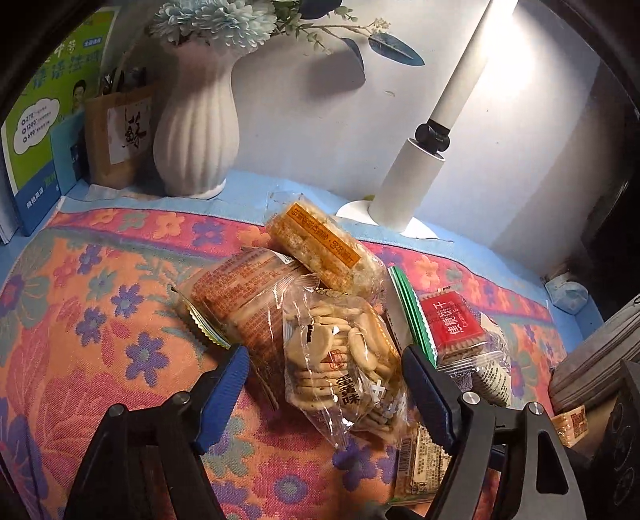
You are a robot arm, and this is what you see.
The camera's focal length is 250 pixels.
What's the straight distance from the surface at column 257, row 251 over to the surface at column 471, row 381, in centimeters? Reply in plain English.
The Euclidean distance from the surface at column 257, row 251 to the surface at column 471, row 381 measures 15.4 cm.
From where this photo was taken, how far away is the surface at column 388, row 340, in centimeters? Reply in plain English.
From where the picture was taken, the surface at column 388, row 340 is about 11.0 cm away.
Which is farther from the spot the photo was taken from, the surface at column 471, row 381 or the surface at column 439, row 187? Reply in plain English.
Seen from the camera, of the surface at column 471, row 381 and the surface at column 439, row 187 the further one is the surface at column 439, row 187.
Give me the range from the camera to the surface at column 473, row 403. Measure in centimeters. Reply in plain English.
Looking through the camera, the surface at column 473, row 403 is about 6.3 cm away.
